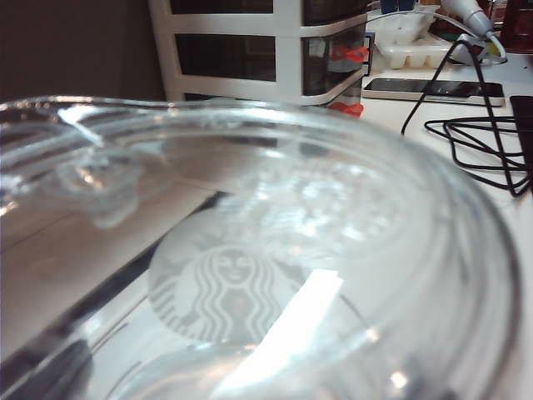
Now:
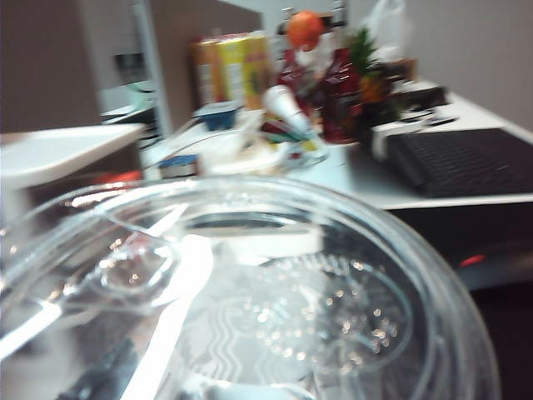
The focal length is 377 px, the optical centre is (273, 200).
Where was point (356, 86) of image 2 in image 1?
out of view
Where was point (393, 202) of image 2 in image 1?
out of view
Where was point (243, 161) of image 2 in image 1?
[416, 47]
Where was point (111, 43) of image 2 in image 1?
out of view
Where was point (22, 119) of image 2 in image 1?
out of view
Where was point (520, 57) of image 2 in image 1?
out of view
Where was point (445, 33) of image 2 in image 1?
out of view
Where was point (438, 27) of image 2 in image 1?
out of view
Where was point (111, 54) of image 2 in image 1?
out of view
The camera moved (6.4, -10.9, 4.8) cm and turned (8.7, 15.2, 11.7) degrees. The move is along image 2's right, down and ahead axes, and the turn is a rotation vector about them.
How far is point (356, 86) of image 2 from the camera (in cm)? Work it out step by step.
In image 1: out of view, so can't triangulate
Depth ≈ 77.8 cm
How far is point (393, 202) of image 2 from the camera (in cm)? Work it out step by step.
In image 1: out of view, so can't triangulate
Depth ≈ 49.8 cm
